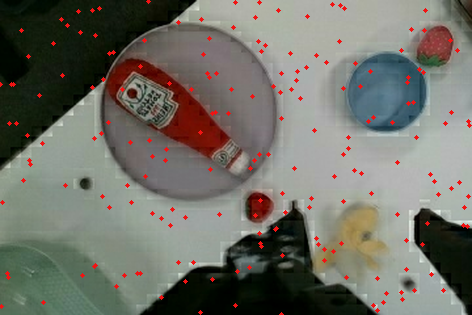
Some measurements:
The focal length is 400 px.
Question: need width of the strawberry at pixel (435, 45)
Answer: About 47 mm.

